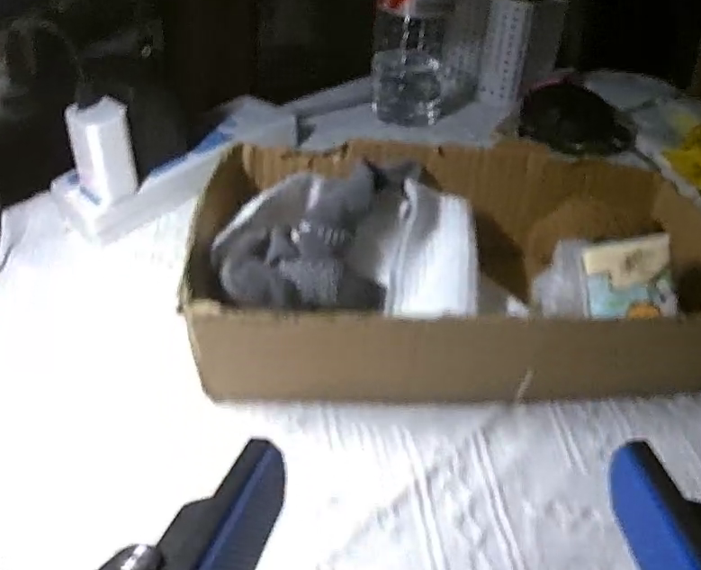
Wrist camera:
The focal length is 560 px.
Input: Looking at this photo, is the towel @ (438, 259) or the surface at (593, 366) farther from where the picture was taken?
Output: Of the pair the towel @ (438, 259) and the surface at (593, 366), the one farther out is the towel @ (438, 259).
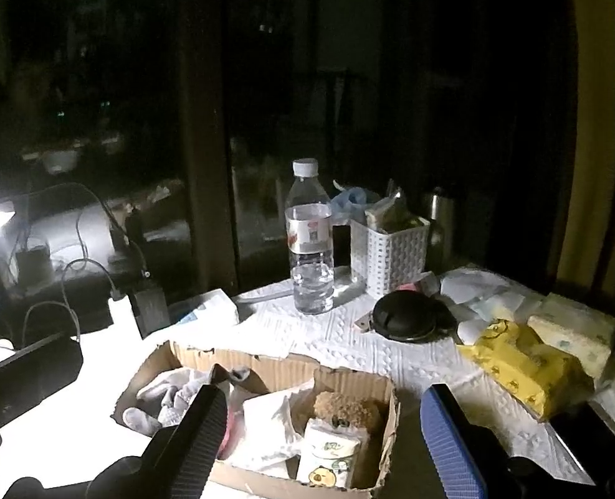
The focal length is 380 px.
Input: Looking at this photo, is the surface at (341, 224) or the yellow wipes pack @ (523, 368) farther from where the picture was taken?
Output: Of the pair the surface at (341, 224) and the yellow wipes pack @ (523, 368), the one farther out is the surface at (341, 224).
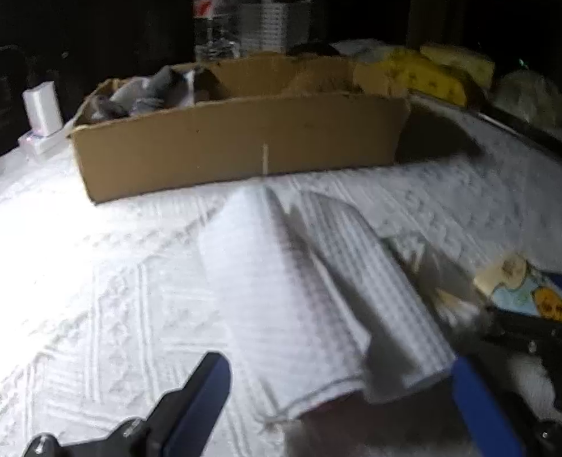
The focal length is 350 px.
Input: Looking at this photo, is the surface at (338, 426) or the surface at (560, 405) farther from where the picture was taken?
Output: Of the pair the surface at (338, 426) and the surface at (560, 405), the one farther out is the surface at (338, 426).
